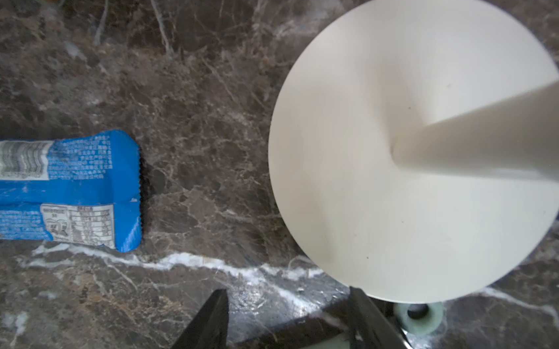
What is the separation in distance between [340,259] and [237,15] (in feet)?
0.431

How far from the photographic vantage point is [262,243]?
0.408 feet

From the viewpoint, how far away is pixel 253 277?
0.127 meters

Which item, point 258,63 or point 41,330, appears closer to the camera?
point 258,63

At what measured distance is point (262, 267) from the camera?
4.94 inches

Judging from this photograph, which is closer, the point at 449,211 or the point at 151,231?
the point at 449,211

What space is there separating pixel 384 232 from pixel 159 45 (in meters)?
0.152

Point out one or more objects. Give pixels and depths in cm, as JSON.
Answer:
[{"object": "blue snack wrapper", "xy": [75, 191], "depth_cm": 12.2}]

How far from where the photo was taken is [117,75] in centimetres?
12.9

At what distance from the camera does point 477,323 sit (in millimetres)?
111

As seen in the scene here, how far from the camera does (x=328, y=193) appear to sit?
0.113 meters

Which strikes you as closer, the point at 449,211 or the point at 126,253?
the point at 449,211

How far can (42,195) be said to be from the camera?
0.411 feet

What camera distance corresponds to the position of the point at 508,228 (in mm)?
103

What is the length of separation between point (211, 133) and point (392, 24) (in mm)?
103

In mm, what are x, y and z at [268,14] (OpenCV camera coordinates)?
(-6, -78, 115)

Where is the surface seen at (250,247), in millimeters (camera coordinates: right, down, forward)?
(-16, 39, 126)

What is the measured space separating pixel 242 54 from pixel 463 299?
0.168 metres
